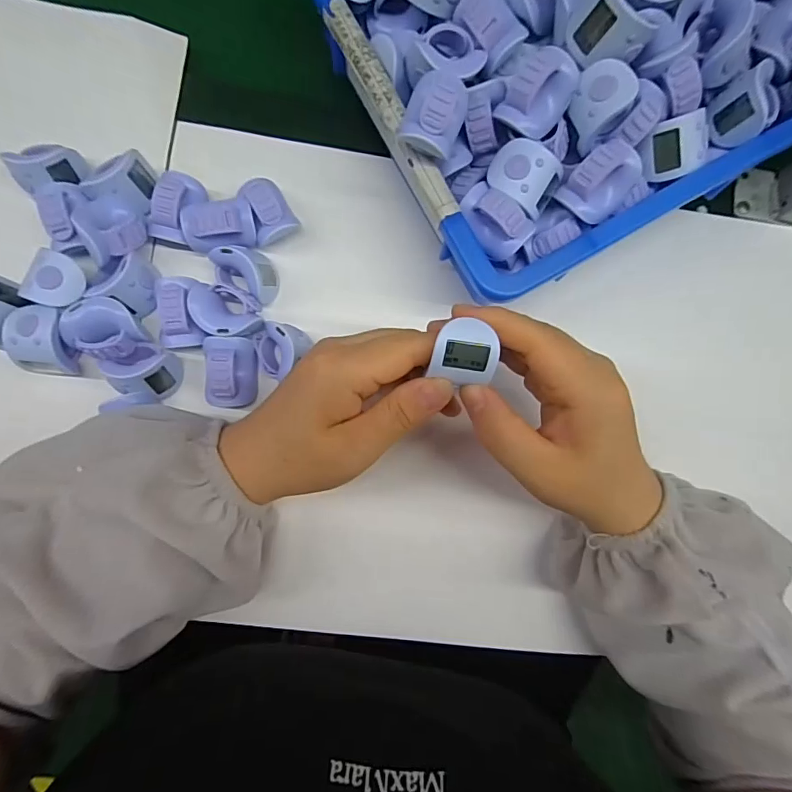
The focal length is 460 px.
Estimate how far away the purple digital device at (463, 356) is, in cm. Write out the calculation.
Edge pixels: (476, 318), (456, 385)
Actual span ≈ 3.3 cm
Apparent span = √((476 - 456)² + (385 - 318)²) = 70 px
Distance = focal length × actual span / apparent span = 460 × 3.3 / 70 = 21.7 cm
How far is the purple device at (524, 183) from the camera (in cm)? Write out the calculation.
Edge pixels: (497, 152), (546, 190)
Actual span ≈ 3.4 cm
Apparent span = √((546 - 497)² + (190 - 152)²) = 62 px
Distance = focal length × actual span / apparent span = 460 × 3.4 / 62 = 25.2 cm
